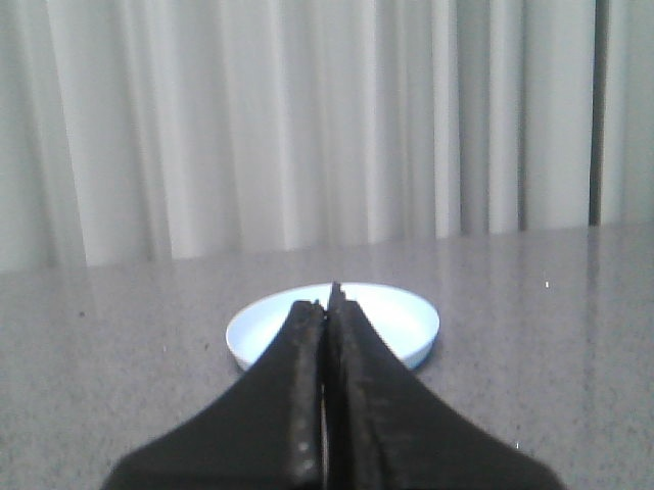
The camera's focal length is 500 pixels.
<question>Based on this photo, what's the distance between pixel (102, 212) and pixel (619, 129)? (Unit: centimetres) Answer in JSON.</question>
<answer>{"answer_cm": 79.7}</answer>
<question>Can you tell how far pixel (233, 229) is from the camera? (Unit: centimetres) Answer in JSON.</question>
<answer>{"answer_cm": 79.5}</answer>
<question>I'm trying to figure out if pixel (102, 212) or pixel (585, 322) is closer to the camera. Which? Answer in JSON.</question>
<answer>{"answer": "pixel (585, 322)"}</answer>
<question>Please give distance of pixel (262, 337) from pixel (79, 64). (Unit: centimetres) Answer in JSON.</question>
<answer>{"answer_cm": 50.9}</answer>
<question>Give me the depth of pixel (619, 129). (Unit: centimetres) Answer in JSON.</question>
<answer>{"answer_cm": 77.2}</answer>
<question>If I'm looking through this camera, how far away is pixel (79, 64)? (Unit: centimetres) Answer in JSON.</question>
<answer>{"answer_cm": 71.6}</answer>
<question>Which is farther out, pixel (1, 86) or pixel (262, 337)? Answer in JSON.</question>
<answer>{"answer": "pixel (1, 86)"}</answer>
